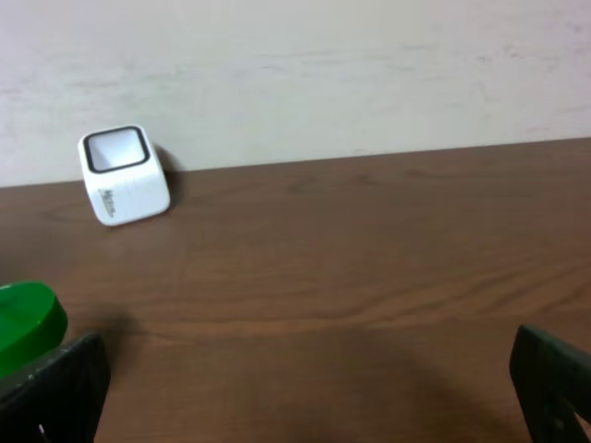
> At what distance from the camera does the spot at pixel (223, 260) appear?
About 40.8 centimeters.
> Depth reading at the spot at pixel (329, 235)?
Depth: 43.0 centimeters.
> What distance separates the spot at pixel (94, 192) from the camera?
Approximately 45.7 centimeters.
> Is it more than 3 centimeters from the camera to the spot at pixel (11, 394)?
Yes.
> Tell me if the spot at pixel (250, 419) is beyond 40 centimeters from the camera.
No.
> What's the distance from my viewpoint to the spot at pixel (547, 282)?
It's roughly 33.6 centimeters from the lens.
